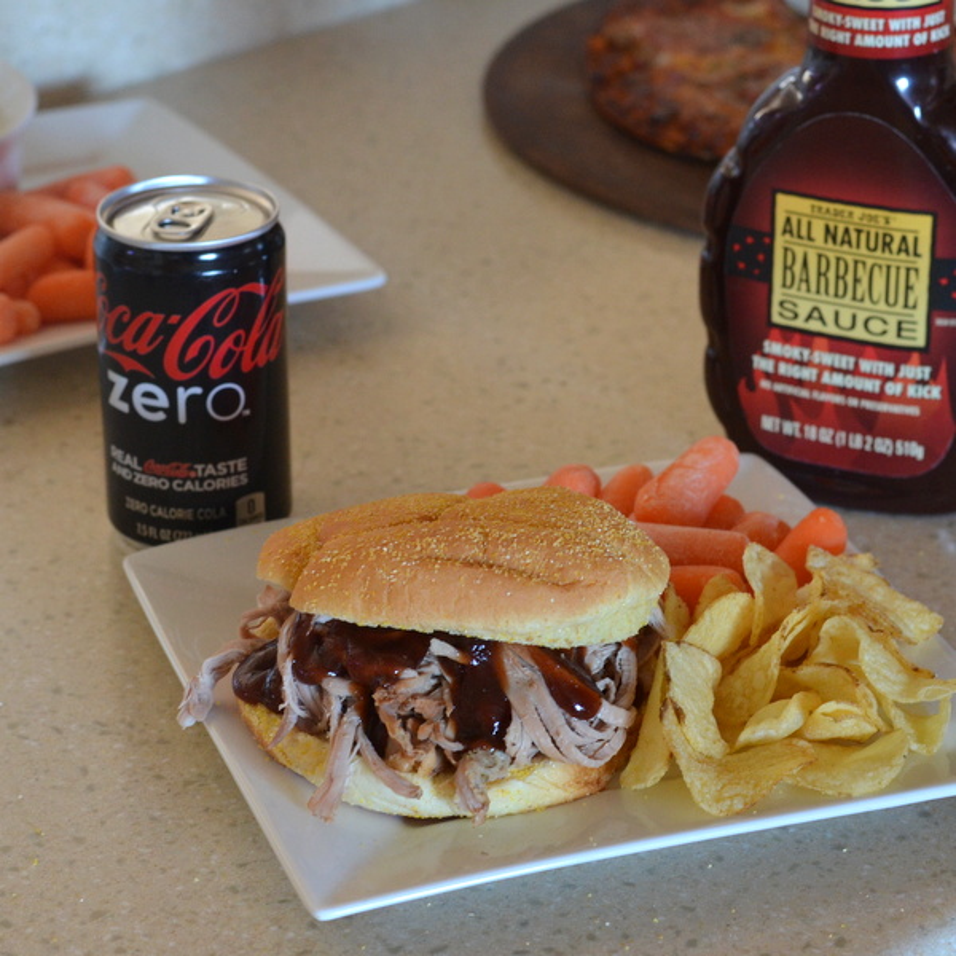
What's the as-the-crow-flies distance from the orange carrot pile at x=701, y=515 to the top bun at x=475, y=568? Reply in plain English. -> Just about 13.2 cm.
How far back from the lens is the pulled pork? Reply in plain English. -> About 58.6 cm.
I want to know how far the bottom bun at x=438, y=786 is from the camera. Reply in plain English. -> The bottom bun at x=438, y=786 sits about 58.4 cm away.
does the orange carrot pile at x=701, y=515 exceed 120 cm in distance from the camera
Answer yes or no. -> No
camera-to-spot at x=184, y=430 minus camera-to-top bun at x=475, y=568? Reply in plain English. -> Estimated 9.0 cm.
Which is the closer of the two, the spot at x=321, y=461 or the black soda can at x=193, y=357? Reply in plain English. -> The nearer one is the black soda can at x=193, y=357.
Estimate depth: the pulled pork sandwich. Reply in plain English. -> The pulled pork sandwich sits about 58.8 cm away.
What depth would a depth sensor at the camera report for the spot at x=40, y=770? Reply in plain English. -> Its depth is about 63.1 cm.
